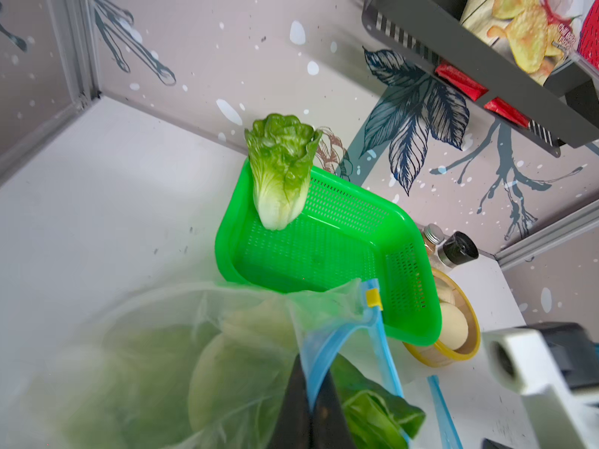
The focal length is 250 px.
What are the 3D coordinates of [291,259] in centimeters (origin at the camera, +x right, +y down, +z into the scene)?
(-1.3, 5.9, 46.7)

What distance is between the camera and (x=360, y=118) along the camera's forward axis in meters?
0.56

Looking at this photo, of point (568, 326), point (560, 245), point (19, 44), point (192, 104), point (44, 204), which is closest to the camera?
point (568, 326)

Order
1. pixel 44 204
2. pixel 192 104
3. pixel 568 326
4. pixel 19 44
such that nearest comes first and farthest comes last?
pixel 568 326 < pixel 44 204 < pixel 19 44 < pixel 192 104

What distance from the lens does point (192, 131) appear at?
0.57 m

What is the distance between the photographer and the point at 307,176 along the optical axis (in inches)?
16.09

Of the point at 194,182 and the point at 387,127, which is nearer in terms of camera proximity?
the point at 194,182

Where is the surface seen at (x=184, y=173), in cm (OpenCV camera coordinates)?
(-21.4, -8.9, 47.5)

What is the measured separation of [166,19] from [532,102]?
1.934 feet

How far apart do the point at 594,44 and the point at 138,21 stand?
80.8 cm

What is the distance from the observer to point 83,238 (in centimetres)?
35.1

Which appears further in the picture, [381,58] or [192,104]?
[192,104]

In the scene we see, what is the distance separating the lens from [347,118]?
1.830ft

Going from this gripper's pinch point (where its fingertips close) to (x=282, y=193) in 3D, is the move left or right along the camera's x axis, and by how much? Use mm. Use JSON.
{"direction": "left", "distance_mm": 29}

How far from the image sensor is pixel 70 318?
30.2 cm

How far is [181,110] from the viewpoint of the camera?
1.825ft

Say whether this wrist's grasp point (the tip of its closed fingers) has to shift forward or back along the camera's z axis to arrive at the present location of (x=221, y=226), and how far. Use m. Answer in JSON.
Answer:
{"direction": "forward", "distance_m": 0.236}

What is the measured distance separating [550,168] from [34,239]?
1033 mm

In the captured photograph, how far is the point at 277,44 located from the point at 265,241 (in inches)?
13.46

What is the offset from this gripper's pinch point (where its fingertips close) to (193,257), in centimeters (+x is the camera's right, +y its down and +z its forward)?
(-16.7, -0.1, 30.2)

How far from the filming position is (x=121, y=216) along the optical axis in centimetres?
38.8

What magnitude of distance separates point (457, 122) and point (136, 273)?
0.67 metres

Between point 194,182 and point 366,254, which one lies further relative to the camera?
point 366,254

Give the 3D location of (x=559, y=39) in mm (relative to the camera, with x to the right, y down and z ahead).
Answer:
(341, -226, 314)

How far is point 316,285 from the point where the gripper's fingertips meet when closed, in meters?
0.37

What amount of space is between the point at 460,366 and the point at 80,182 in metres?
0.74

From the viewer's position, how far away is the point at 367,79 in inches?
19.68
